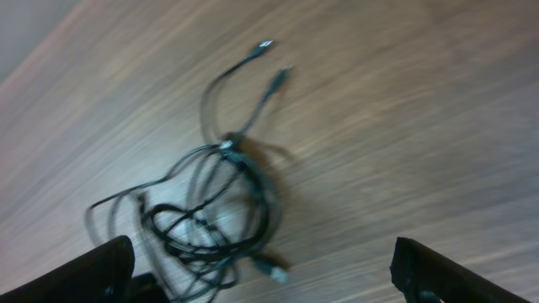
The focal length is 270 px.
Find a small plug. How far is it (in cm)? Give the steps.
Position in the image: (266, 264)
Edge pixels: (254, 255), (287, 279)
Apparent size = √((287 − 254)² + (279 − 255)²) = 41 px
Physical size ≈ 3.7 cm
Depth = focal length × physical size / apparent size = 270 × 3.7 / 41 = 24.4 cm
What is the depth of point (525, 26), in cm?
19.3
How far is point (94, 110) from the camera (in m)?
0.376
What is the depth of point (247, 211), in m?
0.263
